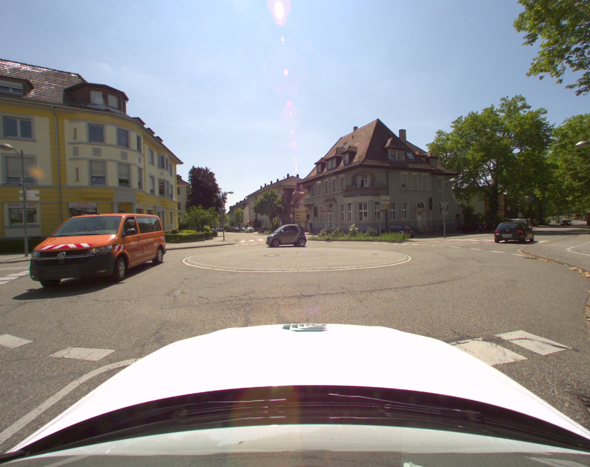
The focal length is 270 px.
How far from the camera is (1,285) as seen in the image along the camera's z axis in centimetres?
792

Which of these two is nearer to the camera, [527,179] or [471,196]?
[527,179]

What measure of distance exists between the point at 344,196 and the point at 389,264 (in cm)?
2469

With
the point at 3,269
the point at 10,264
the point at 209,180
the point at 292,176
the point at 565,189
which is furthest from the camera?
the point at 292,176

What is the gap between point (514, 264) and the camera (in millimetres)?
9279

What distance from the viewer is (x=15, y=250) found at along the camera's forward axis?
16.8 meters

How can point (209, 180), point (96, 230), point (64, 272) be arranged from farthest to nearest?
point (209, 180) → point (96, 230) → point (64, 272)

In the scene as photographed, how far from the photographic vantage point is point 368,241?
22.6 meters

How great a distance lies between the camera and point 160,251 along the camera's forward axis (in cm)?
1078

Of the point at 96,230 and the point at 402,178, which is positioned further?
the point at 402,178

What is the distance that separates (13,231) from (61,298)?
2176cm

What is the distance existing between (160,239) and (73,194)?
17742 millimetres

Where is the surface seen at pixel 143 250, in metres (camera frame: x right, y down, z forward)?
(-5.03, 0.54, 9.11)

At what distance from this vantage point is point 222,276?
7.64 m

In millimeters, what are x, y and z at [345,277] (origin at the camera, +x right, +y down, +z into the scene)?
(1317, 1116, 7027)

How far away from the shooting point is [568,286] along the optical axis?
6.10m

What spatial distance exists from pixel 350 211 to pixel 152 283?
27.6m

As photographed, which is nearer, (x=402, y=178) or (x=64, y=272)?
(x=64, y=272)

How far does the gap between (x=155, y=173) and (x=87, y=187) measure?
35.2ft

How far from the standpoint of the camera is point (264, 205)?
54145mm

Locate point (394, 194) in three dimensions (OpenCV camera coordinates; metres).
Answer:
(12.31, -4.83, 32.90)

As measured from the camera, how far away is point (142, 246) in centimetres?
905

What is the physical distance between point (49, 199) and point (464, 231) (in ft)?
151
